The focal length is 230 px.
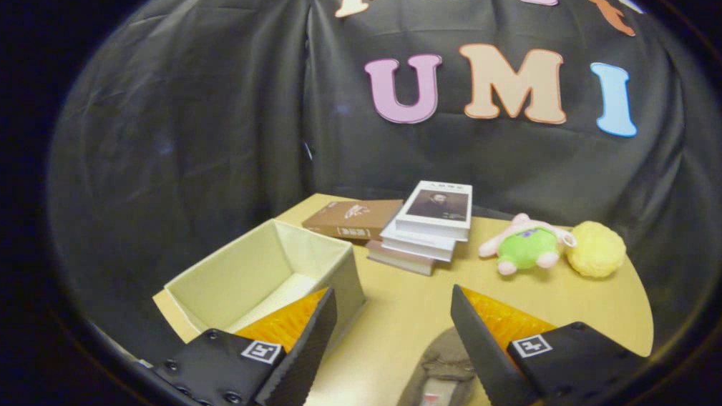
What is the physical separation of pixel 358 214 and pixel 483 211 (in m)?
0.487

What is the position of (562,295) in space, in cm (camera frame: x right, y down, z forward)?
(40.6, 22.9, 31.6)

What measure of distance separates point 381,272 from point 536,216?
0.640 meters

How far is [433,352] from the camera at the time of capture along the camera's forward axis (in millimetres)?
295

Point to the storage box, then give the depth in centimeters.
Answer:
[269, 269], 45.1 centimeters

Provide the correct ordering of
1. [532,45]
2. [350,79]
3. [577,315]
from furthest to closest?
1. [350,79]
2. [532,45]
3. [577,315]

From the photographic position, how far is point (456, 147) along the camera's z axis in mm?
795

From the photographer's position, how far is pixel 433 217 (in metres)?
0.510

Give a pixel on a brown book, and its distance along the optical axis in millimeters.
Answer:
(351, 219), 631 millimeters

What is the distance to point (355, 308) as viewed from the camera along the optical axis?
397 mm

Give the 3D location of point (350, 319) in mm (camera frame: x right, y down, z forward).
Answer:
(-26, 245, 385)

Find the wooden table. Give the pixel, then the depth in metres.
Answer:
[398,320], 0.375 metres

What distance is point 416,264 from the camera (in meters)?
0.485

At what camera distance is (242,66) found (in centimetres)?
71.0

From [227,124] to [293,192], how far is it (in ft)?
1.559

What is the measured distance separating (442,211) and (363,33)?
93.6 cm

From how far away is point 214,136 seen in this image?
28.03 inches

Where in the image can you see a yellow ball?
(596, 249)

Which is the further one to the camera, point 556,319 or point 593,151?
point 593,151

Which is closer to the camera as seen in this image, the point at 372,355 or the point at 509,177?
the point at 372,355

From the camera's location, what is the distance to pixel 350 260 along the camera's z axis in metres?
0.350
